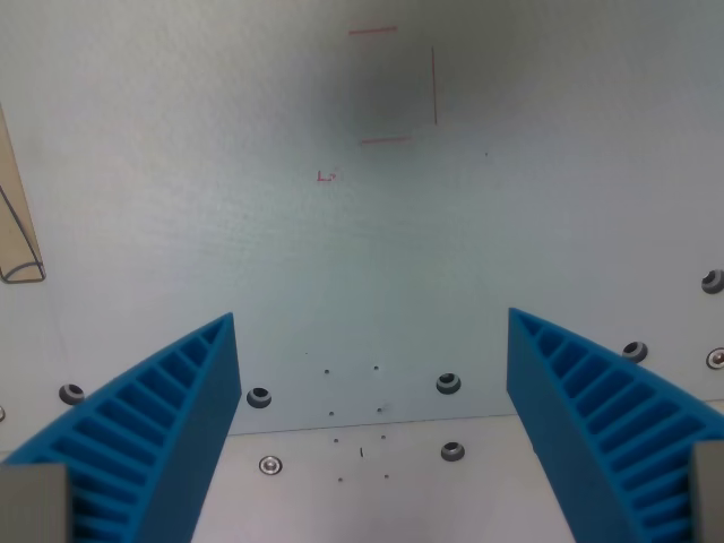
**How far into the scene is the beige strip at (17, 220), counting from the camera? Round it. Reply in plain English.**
The distance between the camera and the beige strip at (17, 220) comes out to 53 centimeters.

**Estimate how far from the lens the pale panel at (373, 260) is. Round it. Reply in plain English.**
From the lens, the pale panel at (373, 260) is about 56 centimeters away.

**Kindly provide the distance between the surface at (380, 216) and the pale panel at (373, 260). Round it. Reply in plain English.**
The segment joining the surface at (380, 216) and the pale panel at (373, 260) has a length of 4 centimeters.

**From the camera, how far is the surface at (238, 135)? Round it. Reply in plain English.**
The camera depth at the surface at (238, 135) is 51 centimeters.

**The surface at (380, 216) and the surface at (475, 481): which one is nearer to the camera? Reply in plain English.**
Checking the surface at (380, 216) against the surface at (475, 481), the one with less depth is the surface at (380, 216).

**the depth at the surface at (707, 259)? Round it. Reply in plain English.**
The range from the camera to the surface at (707, 259) is 56 centimeters.

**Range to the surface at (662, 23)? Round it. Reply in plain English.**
Looking through the camera, the surface at (662, 23) is about 48 centimeters away.

